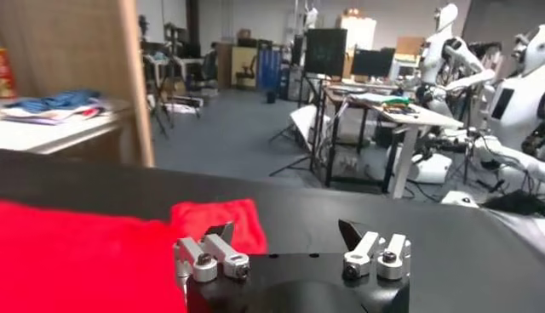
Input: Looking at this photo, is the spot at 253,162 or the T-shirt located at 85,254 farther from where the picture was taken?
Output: The spot at 253,162
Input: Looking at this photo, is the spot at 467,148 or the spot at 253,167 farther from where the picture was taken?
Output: The spot at 253,167
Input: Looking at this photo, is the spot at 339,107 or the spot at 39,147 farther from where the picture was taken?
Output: The spot at 339,107
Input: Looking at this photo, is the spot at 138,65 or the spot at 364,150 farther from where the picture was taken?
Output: The spot at 364,150
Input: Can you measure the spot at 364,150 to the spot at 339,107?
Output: 1.42 m
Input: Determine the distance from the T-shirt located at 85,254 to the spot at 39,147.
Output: 0.62 m
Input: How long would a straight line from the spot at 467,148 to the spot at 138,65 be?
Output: 1.45 m
